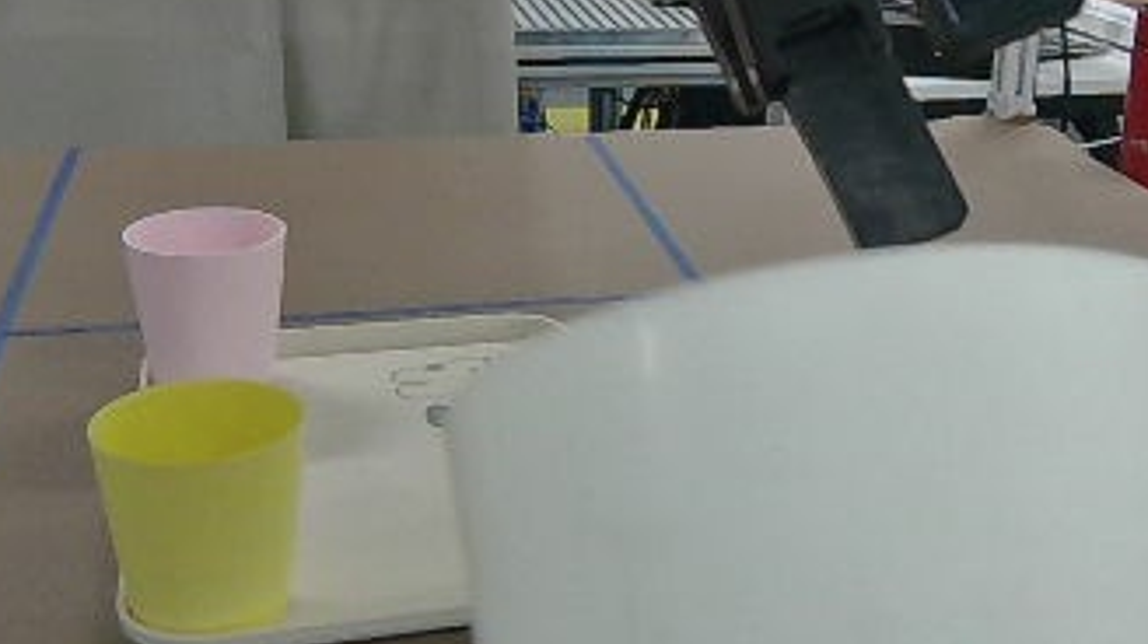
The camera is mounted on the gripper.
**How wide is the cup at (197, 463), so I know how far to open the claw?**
Approximately 6.6 cm.

